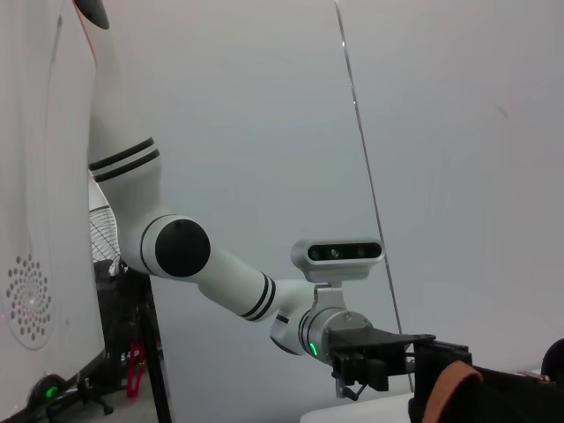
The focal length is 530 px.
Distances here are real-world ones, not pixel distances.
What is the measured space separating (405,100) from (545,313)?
1.428ft

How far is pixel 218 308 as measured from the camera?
90.3cm

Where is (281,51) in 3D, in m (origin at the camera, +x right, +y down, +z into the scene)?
(-0.011, -0.272, 0.904)

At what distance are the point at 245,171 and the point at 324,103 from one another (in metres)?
0.177

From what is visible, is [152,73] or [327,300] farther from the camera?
[152,73]

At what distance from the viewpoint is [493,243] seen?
0.919m

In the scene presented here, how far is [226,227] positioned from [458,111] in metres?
0.443

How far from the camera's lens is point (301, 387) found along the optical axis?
0.912 meters

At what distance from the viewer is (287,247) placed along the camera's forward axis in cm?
90.7

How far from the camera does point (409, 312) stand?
3.004 ft

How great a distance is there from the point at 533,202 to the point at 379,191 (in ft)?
0.866

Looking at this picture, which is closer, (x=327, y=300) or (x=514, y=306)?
(x=327, y=300)

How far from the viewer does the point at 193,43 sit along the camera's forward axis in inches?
35.33

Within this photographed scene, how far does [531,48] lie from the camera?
3.015ft

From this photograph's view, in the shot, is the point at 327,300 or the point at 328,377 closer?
the point at 327,300

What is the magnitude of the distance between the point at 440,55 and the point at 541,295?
44.6cm

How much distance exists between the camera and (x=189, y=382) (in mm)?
903

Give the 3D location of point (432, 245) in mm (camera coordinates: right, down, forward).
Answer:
(247, 56, 916)

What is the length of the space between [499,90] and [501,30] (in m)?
0.102

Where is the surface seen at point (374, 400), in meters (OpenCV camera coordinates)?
(0.149, 0.322, 0.919)

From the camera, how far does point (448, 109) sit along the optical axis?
36.03 inches
